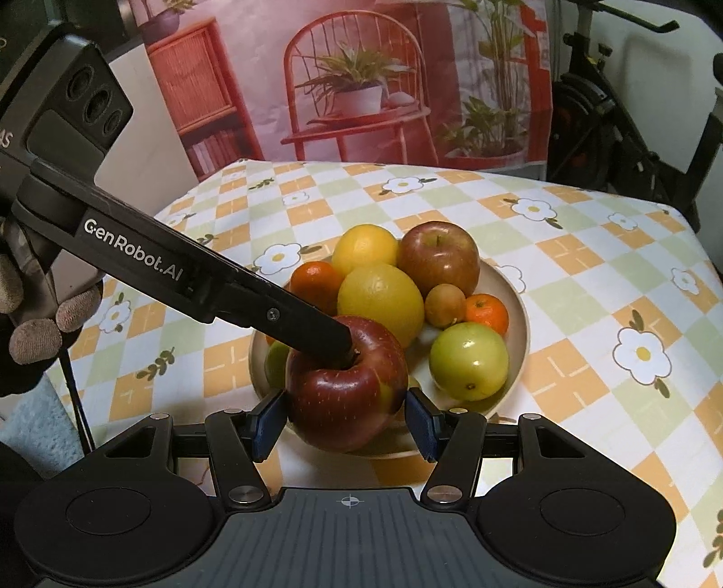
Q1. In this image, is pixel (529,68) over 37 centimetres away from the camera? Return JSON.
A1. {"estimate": true}

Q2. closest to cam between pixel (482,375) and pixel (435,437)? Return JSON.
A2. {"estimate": "pixel (435,437)"}

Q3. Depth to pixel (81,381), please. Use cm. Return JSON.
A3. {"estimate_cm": 28.9}

